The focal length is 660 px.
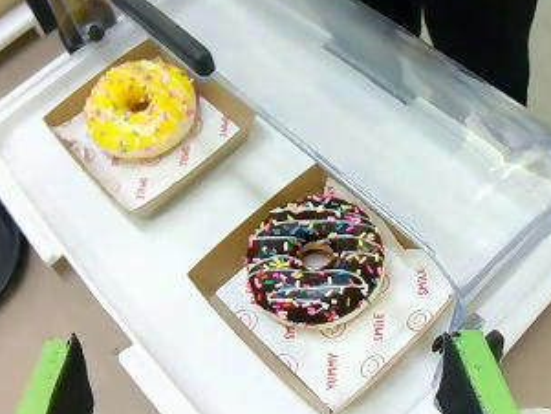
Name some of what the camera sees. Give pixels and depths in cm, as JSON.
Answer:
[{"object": "yellow donut", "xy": [143, 105], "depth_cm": 53.1}, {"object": "multi-sprinkle donut", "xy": [315, 261], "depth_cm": 42.2}]

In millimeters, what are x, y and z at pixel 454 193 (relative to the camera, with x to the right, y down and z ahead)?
(85, -6, 306)

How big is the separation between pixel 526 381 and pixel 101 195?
1.129ft

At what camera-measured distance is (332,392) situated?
1.356 ft

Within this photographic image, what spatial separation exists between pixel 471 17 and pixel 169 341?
0.70 meters

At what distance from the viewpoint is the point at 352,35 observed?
36.2 cm

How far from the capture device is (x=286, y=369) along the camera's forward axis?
41.8cm

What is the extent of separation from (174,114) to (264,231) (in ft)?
0.44

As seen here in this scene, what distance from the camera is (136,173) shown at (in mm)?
516

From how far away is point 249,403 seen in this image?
41.7cm

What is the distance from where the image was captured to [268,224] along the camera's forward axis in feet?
1.46

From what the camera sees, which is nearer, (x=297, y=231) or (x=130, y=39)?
(x=297, y=231)

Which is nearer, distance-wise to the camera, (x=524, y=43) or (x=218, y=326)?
(x=218, y=326)

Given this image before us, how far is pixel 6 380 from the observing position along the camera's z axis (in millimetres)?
459

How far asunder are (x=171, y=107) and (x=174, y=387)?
0.725 feet

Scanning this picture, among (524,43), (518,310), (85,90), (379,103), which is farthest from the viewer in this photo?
(524,43)

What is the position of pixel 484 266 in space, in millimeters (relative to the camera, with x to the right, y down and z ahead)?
(92, 28, 284)

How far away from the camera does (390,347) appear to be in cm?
42.0
